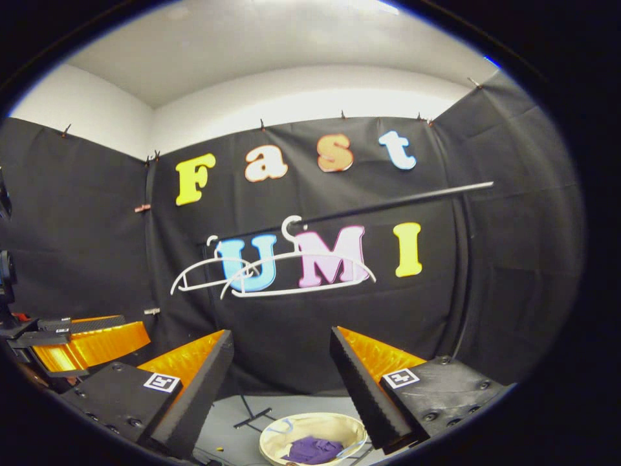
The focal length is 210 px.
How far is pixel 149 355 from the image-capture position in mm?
681

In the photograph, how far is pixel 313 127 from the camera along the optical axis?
1056 millimetres

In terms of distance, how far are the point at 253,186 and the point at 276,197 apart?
0.457ft

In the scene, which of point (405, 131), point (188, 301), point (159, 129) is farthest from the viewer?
point (159, 129)

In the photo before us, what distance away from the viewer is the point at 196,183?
0.996 meters

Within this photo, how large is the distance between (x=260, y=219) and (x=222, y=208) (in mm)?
214

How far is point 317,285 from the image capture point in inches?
37.35

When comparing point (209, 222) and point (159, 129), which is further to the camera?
point (159, 129)

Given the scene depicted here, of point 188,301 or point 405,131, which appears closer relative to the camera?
point 188,301

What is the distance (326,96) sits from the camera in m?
1.423

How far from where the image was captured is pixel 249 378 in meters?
0.864

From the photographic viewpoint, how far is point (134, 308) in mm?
731

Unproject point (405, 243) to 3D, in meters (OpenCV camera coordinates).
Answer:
(0.480, 0.056, 0.958)

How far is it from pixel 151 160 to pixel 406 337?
1.995 metres

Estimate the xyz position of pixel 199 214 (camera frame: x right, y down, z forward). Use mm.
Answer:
(-582, -116, 980)

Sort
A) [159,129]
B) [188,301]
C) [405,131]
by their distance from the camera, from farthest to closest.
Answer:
[159,129], [405,131], [188,301]

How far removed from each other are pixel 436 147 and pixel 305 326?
4.618ft

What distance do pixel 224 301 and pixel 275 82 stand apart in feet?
6.910

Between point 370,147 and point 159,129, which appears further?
point 159,129

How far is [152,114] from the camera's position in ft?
4.493

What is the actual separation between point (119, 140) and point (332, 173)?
1.773 metres

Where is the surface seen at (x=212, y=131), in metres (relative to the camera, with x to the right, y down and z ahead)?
(-0.765, -0.965, 1.377)

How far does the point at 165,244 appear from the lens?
0.947 metres
